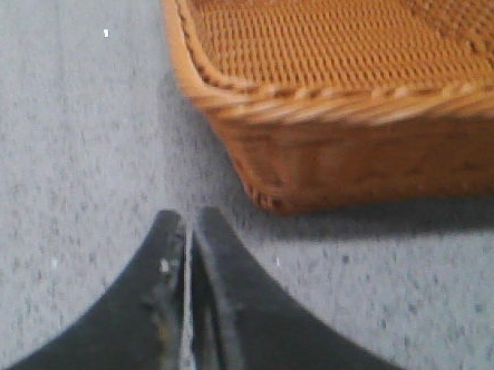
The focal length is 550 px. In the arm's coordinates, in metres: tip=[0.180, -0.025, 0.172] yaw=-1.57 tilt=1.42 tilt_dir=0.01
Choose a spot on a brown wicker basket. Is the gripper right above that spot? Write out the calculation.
Brown wicker basket: pixel (358, 61)
Spot straight below the gripper: below the picture
Error right in the picture ≈ 0.116 m
Error up in the picture ≈ 0.246 m
Picture right, in the arm's axes = (cos(yaw), sin(yaw)) = (cos(-1.57), sin(-1.57)) = (0.001, -1.000)
Picture up, in the arm's axes = (-sin(yaw), cos(yaw)) = (1.000, 0.001)
Move = error right · picture right + error up · picture up = 0.116 · (0.001, -1.000) + 0.246 · (1.000, 0.001) = (0.246, -0.116) m
Target = tip + move = (0.180, -0.025) + (0.246, -0.116) = (0.426, -0.141) m
Length of the move = √(0.246² + (-0.116)²) = 0.272 m
Lined up (within 0.02 m)? 0.272 ≥ 0.02, so no
